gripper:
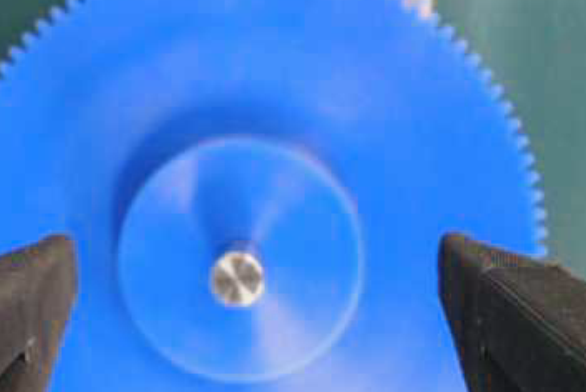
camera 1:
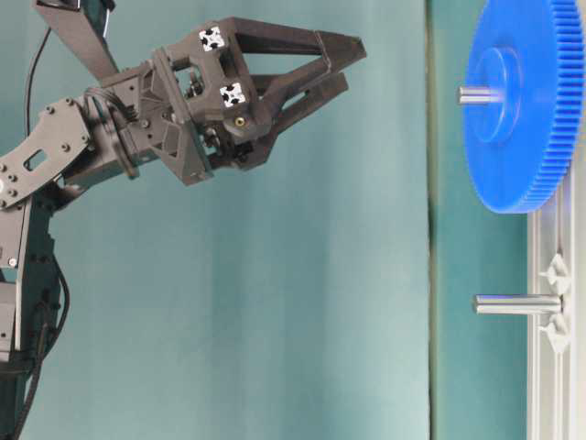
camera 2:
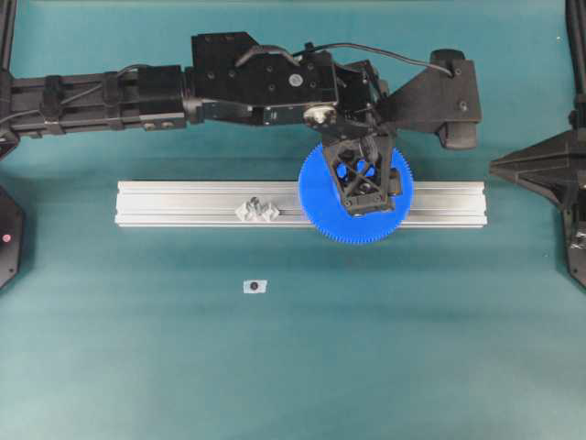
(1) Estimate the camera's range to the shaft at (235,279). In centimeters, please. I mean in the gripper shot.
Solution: The camera is 23.8 centimetres from the shaft at (235,279).
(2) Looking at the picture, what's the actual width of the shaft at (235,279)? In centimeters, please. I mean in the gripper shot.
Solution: It's about 1.1 centimetres across.
